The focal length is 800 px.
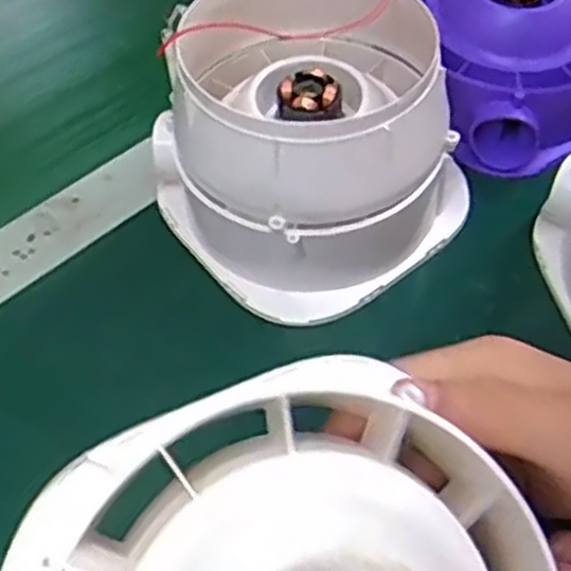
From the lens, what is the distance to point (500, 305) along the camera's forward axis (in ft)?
1.218

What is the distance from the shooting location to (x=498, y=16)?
1.289 feet

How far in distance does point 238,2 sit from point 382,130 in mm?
107

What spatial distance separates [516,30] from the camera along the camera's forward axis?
391 mm

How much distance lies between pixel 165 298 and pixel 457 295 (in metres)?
0.136

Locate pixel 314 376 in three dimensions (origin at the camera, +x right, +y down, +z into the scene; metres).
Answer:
(0.010, 0.028, 0.252)

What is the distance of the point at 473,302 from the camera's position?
0.373 m

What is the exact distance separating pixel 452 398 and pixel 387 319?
128 millimetres

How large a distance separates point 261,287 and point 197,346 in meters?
0.039

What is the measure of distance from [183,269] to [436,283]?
0.398ft

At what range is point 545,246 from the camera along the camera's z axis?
38.0cm

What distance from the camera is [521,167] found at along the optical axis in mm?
407

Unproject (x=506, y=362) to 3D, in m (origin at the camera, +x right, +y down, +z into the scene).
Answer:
(0.074, 0.026, 0.264)

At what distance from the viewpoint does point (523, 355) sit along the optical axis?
0.880 feet

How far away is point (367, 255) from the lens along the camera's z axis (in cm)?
37.9

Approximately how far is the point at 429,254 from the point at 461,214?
30mm

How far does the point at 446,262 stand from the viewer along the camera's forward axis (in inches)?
15.05

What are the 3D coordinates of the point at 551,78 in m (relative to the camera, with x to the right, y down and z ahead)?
(0.137, -0.106, 0.394)
